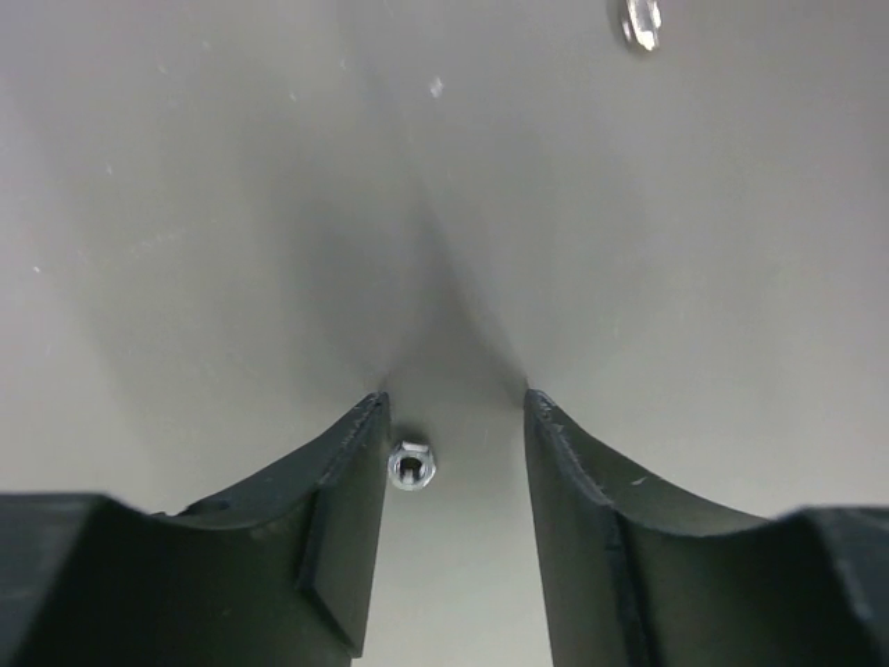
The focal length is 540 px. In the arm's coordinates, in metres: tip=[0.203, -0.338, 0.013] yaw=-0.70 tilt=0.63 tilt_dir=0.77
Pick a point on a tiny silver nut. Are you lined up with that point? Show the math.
Tiny silver nut: pixel (411, 459)
Going straight down, the gripper lands at: (454, 401)
Offset right in the image ≈ -0.012 m
Offset up in the image ≈ -0.018 m
Image right, in the arm's axes = (cos(yaw), sin(yaw)) = (cos(-0.70), sin(-0.70)) = (0.765, -0.644)
Image up, in the arm's axes = (-sin(yaw), cos(yaw)) = (0.644, 0.765)
Move = offset right * image right + offset up * image up = -0.012 * (0.765, -0.644) + (-0.018) * (0.644, 0.765) = (-0.021, -0.006) m
Target = tip + move = (0.203, -0.338) + (-0.021, -0.006) = (0.182, -0.344) m
Length of the move = sqrt((-0.021)^2 + (-0.006)^2) = 0.022 m
Lined up (within 0.02 m)? 0.022 >= 0.02, so no
